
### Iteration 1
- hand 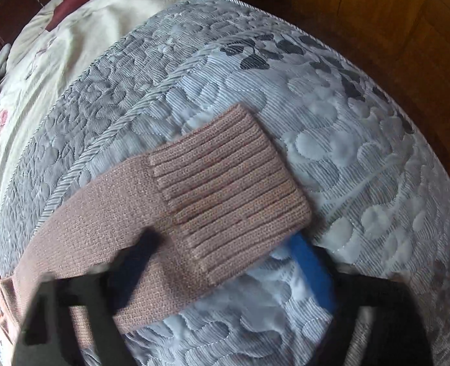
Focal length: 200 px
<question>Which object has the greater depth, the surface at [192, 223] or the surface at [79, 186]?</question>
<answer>the surface at [79, 186]</answer>
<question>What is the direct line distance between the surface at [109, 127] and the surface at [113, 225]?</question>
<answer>68 millimetres</answer>
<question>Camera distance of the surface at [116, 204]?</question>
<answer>102 millimetres</answer>

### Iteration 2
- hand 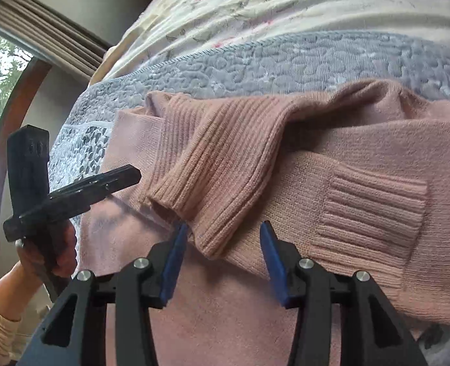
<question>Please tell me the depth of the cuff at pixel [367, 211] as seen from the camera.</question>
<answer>104 millimetres</answer>
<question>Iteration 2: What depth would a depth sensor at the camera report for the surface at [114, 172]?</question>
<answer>186 millimetres</answer>
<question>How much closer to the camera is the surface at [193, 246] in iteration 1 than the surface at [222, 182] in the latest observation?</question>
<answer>72 millimetres</answer>

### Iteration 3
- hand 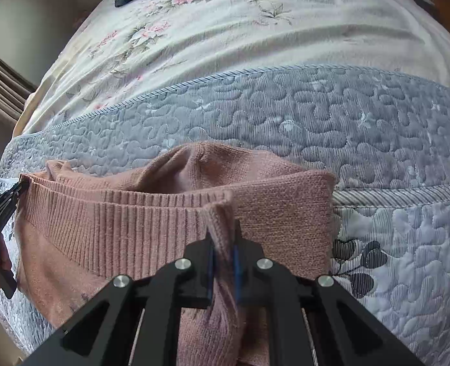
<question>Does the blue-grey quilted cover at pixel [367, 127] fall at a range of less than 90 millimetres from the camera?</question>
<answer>nope</answer>
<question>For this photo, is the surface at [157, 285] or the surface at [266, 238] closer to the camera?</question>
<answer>the surface at [157, 285]</answer>
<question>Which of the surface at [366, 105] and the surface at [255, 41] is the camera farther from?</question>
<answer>the surface at [255, 41]</answer>

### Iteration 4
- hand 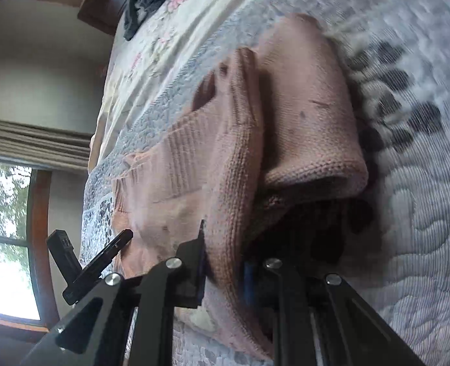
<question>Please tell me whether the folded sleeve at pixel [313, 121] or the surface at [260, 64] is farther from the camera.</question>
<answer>the surface at [260, 64]</answer>
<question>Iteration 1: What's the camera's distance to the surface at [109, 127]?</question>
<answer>119 millimetres</answer>
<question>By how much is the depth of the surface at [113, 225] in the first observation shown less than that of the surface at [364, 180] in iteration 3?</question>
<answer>42 millimetres</answer>
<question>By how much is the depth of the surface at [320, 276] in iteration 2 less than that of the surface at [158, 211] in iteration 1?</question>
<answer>29 millimetres</answer>
